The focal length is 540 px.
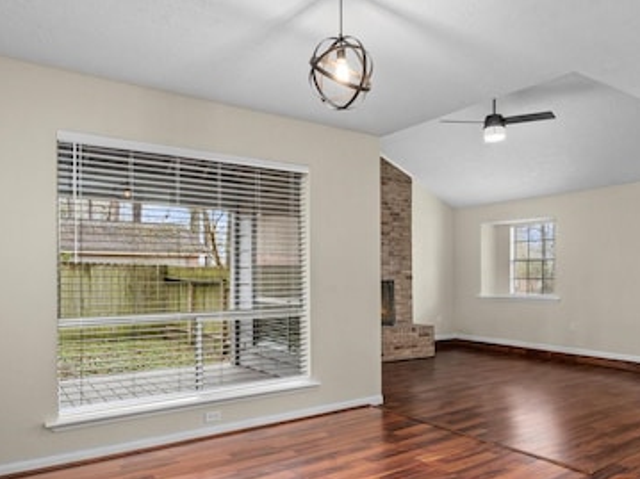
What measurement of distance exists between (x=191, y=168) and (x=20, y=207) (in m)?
1.10

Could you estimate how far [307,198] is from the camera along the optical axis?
14.6 ft

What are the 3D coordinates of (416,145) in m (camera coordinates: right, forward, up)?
(1.29, 7.07, 1.22)

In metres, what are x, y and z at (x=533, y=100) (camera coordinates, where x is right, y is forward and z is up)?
(2.10, 5.19, 1.35)

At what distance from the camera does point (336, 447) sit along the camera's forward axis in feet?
11.5

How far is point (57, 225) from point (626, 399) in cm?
489

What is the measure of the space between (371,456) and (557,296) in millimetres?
4839

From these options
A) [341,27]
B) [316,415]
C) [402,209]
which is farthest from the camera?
[402,209]

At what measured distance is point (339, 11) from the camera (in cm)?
270

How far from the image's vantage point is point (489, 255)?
8.25 meters

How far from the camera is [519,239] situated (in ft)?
26.4

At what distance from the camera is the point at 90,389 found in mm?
3584

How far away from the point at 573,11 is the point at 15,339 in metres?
3.51

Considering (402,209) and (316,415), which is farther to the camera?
(402,209)

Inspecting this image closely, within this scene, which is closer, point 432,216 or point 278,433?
point 278,433

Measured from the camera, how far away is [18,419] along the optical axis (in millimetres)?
3248

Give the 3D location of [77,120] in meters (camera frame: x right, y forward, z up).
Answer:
(-1.50, 3.56, 0.73)

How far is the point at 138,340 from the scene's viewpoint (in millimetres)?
3745

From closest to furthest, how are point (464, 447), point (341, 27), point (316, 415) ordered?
point (341, 27)
point (464, 447)
point (316, 415)

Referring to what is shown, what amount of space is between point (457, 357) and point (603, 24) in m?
5.57

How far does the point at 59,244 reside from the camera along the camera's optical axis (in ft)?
11.4

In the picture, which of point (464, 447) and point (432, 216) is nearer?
point (464, 447)

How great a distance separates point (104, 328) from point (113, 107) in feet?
4.74
